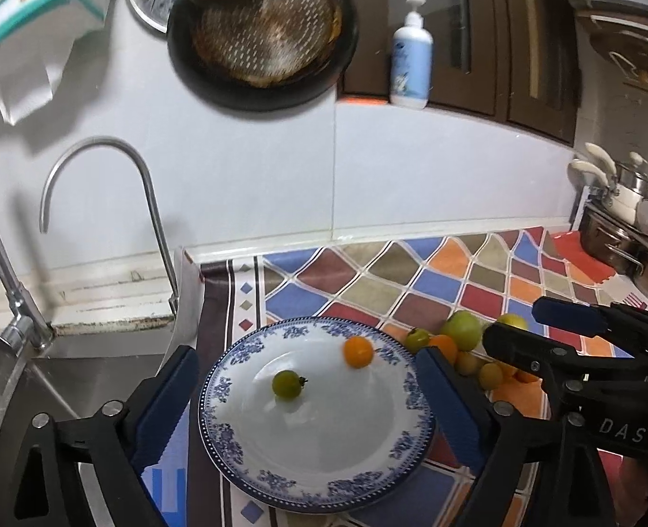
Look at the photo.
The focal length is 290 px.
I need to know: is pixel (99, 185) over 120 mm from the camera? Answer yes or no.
yes

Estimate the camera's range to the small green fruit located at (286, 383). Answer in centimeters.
Somewhere near 25 cm.

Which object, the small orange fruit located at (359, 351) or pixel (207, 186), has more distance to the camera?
Pixel (207, 186).

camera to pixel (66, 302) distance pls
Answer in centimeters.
That's 35 cm.

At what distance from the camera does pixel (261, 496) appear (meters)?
Roughly 0.16 m.

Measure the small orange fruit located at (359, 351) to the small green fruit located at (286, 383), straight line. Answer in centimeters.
Roughly 8 cm in a straight line.

